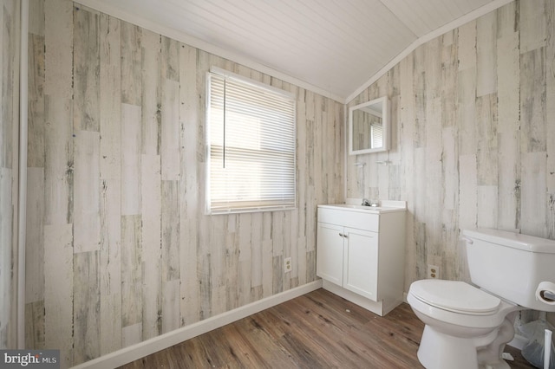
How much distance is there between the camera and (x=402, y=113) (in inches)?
87.4

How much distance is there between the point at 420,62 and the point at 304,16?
120 centimetres

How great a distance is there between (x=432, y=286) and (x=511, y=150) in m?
1.16

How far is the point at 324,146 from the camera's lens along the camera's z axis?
2.53 meters

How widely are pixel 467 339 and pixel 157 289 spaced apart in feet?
6.29

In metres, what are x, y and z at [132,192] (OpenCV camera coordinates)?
(-0.93, 0.05, 1.46)

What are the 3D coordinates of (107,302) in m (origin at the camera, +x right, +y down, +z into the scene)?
(-1.03, 0.72, 1.38)

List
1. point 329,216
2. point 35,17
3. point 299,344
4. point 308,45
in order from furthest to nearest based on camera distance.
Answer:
point 329,216
point 308,45
point 299,344
point 35,17

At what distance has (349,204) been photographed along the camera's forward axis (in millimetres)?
2643

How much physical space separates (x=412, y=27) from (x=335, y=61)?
0.68m

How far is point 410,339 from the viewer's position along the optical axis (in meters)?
1.64

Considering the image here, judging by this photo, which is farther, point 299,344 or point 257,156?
point 257,156

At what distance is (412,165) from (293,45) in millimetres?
1527

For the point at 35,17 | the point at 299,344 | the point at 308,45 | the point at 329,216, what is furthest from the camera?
the point at 329,216

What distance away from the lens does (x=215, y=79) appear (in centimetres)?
177

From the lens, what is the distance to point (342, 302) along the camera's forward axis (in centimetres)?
218

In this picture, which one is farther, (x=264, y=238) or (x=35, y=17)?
(x=264, y=238)

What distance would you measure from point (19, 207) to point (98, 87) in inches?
29.7

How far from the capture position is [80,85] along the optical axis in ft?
4.28

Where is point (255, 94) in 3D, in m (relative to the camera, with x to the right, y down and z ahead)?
(-0.19, -0.79, 2.00)

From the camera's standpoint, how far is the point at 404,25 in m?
1.95

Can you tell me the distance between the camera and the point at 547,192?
1506 millimetres
